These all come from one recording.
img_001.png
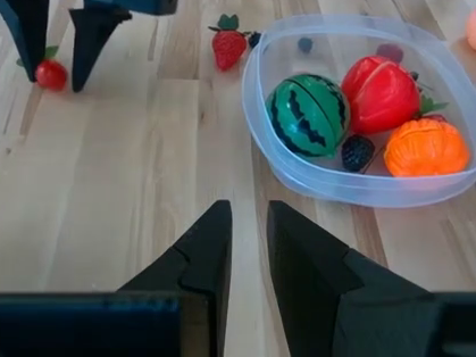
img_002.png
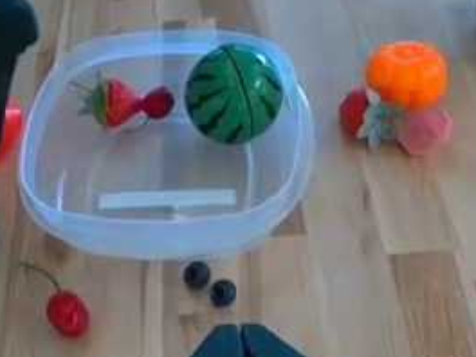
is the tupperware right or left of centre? Left.
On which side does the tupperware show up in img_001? Right.
